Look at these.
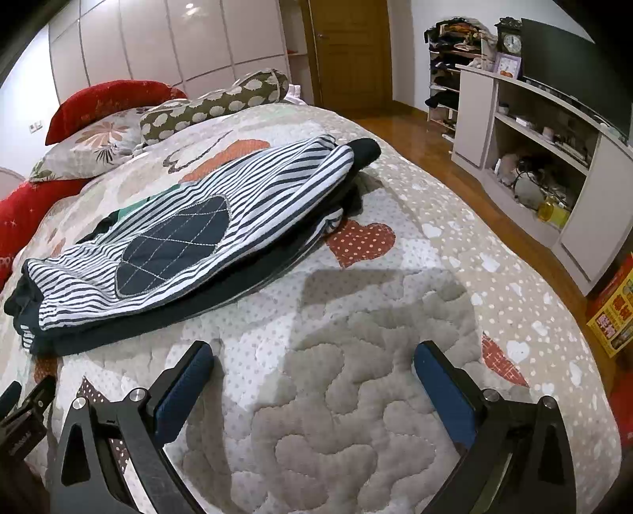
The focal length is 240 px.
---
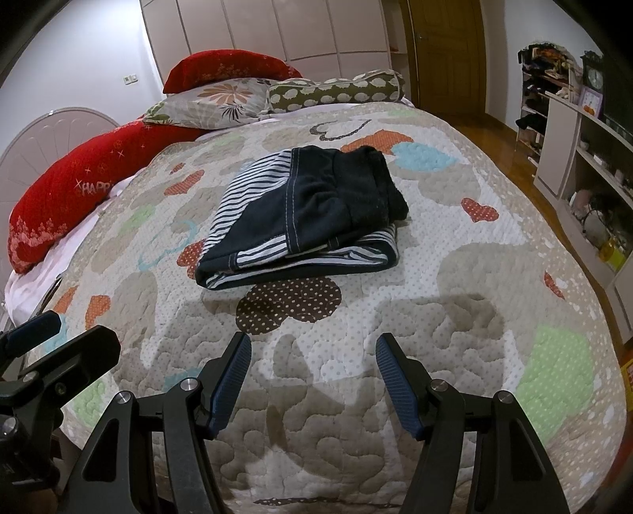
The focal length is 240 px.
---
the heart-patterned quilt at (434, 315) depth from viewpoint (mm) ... 149
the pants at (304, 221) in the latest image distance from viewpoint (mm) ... 172
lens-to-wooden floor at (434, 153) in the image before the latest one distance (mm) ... 1432
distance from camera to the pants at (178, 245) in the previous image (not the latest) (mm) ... 149
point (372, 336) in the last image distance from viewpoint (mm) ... 149
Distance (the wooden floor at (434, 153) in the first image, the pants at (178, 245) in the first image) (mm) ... 1801
